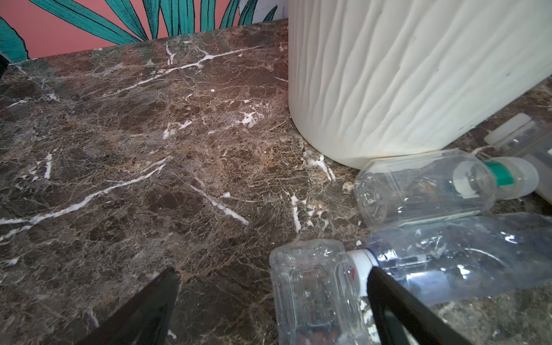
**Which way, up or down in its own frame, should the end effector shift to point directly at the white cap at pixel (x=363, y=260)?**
down

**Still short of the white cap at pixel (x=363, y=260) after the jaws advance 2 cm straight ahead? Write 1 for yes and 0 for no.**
1

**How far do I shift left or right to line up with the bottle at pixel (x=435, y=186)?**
right by 14.6 cm

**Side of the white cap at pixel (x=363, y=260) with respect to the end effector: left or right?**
right

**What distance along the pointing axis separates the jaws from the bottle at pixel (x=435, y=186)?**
8.0 cm

